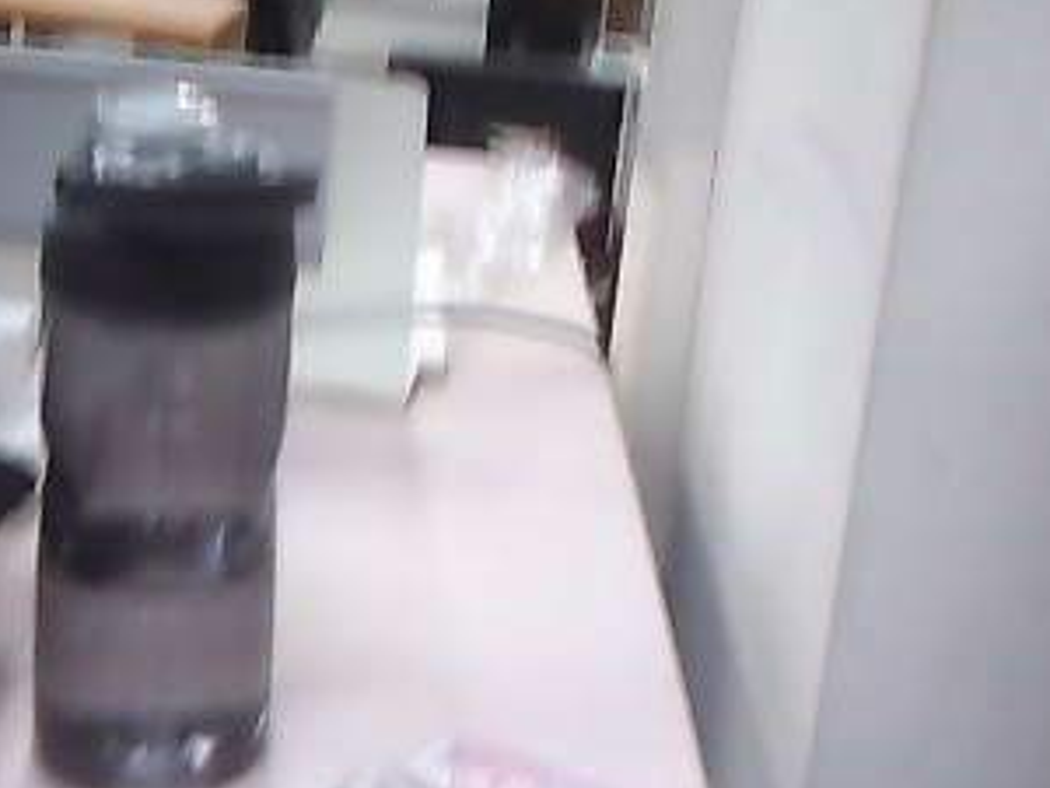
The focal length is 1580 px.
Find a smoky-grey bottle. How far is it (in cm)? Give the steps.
Location: (169, 257)
Edge pixels: (47, 429), (277, 450)
Span in pixels = sqrt((277 - 47)^2 + (450 - 429)^2) = 231 px
True span: about 6.4 cm
Distance from the camera = focal length * true span / span in pixels = 1580 * 6.4 / 231 = 43.8 cm
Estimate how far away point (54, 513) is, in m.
0.454
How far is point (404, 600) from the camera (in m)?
0.593
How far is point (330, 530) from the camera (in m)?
0.644
